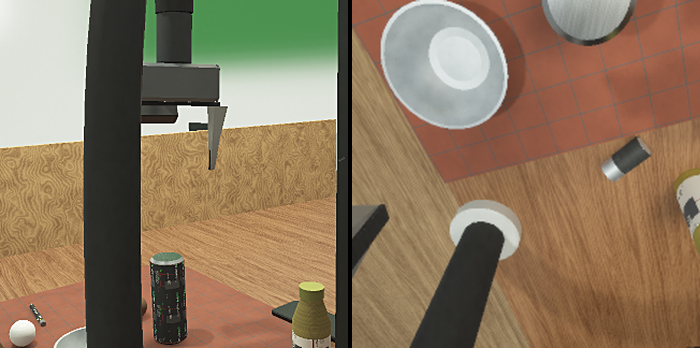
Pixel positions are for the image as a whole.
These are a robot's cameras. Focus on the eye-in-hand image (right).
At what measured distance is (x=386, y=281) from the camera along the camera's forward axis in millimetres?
1652

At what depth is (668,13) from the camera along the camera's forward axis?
0.961 feet

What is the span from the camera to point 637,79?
0.33 metres

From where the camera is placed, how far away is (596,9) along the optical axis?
18.4 cm

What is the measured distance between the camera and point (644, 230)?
0.42 m

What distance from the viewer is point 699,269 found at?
44.4 centimetres

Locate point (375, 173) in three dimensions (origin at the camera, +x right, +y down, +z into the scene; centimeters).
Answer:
(-54.1, -0.2, 132.7)

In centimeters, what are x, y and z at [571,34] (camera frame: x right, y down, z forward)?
(2.7, -7.9, 19.3)

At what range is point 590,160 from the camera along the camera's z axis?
15.11 inches

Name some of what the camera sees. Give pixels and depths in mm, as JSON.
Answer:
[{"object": "bowl", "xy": [444, 63], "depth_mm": 350}, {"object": "battery", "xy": [625, 159], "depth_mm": 347}]

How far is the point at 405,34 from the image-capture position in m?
0.32
